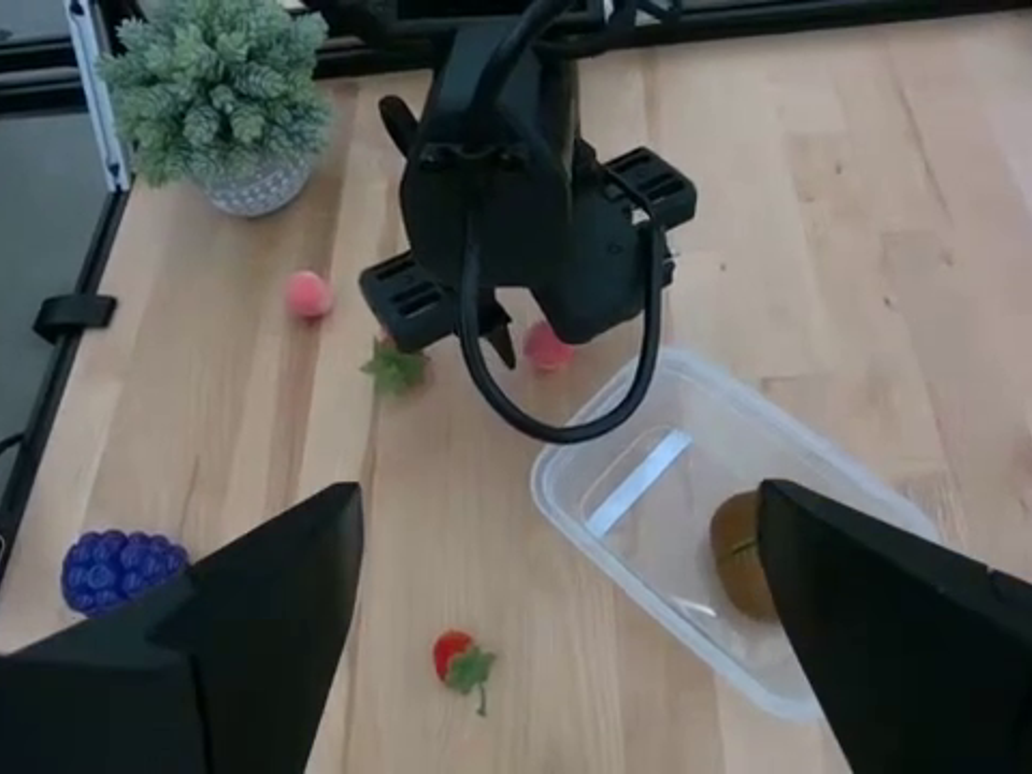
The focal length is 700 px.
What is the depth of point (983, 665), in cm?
6.2
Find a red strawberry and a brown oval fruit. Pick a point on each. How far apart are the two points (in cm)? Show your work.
Red strawberry: pixel (461, 658), depth ≈ 35.7 cm
Brown oval fruit: pixel (734, 536), depth ≈ 34.3 cm
Offset in the image plane ≈ 15.0 cm
Depth offset = 35.7 − 34.3 = 1.4 cm
Straight-line distance = √(offset in the image plane² + depth offset²) = √(15.0² + 1.4²) = 15.1 cm
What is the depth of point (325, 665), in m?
0.09
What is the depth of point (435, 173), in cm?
22.6
